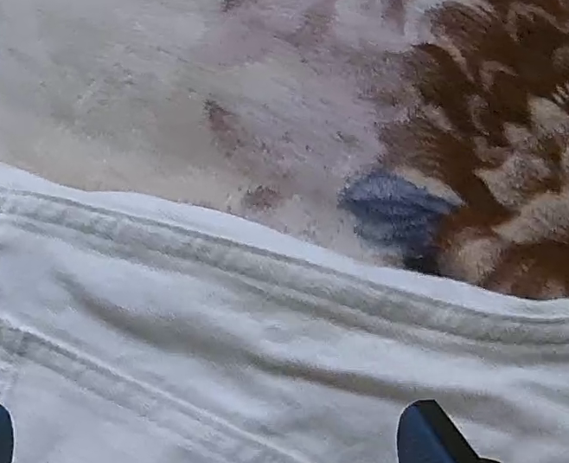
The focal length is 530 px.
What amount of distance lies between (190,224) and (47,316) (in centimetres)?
5.8

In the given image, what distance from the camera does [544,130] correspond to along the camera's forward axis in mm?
172

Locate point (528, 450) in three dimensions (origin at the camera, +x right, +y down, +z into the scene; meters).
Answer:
(0.084, 0.070, 0.152)

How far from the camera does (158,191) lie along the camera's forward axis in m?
0.18

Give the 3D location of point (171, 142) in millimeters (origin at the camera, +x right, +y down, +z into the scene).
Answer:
(-40, -32, 186)

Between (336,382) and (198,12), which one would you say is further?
(198,12)

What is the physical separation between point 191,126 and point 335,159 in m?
0.05

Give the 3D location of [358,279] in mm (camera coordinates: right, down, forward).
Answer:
(23, 14, 162)

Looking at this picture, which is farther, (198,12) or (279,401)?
(198,12)

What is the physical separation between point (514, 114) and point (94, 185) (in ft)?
0.51

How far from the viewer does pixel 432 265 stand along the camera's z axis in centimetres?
17.0

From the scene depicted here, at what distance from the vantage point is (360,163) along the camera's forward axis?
177mm

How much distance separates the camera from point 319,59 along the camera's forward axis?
7.29 inches

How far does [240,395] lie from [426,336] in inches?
2.36

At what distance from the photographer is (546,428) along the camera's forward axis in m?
0.15

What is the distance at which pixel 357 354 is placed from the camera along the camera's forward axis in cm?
15.3

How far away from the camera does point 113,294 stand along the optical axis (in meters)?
0.16

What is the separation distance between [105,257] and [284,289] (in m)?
0.06

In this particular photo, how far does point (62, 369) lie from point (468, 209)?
14.7 centimetres

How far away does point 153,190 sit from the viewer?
0.18 m
